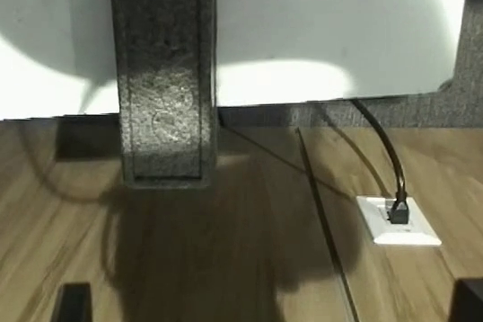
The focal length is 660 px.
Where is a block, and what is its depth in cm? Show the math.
Location: (165, 67)
Edges: (115, 64), (215, 63)
Apparent size = sqrt((215 - 115)**2 + (64 - 63)**2) = 100 px
Actual size ~ 5.0 cm
Distance = focal length * actual size / apparent size = 660 * 5.0 / 100 = 33.0 cm
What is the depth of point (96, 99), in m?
0.38
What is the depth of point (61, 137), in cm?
124.4
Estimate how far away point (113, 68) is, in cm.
36.7
